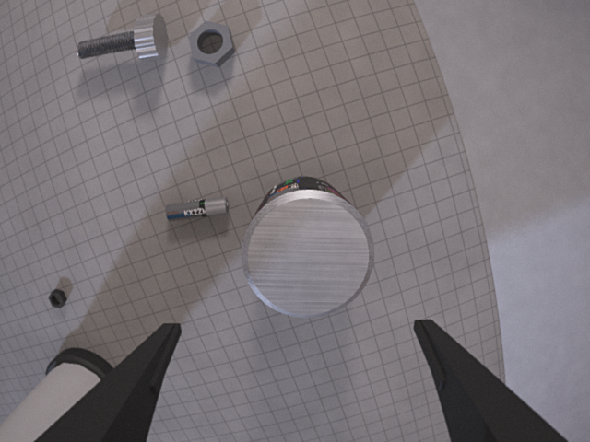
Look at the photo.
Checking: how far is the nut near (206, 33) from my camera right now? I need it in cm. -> approximately 28.0 centimeters
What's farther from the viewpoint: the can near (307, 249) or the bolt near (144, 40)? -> the bolt
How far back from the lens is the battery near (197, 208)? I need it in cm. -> approximately 30.2 centimeters
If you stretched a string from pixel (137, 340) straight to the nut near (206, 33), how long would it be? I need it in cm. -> approximately 28.0 centimeters
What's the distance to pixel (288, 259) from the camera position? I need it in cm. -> approximately 21.0 centimeters
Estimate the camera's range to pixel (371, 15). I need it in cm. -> approximately 28.7 centimeters
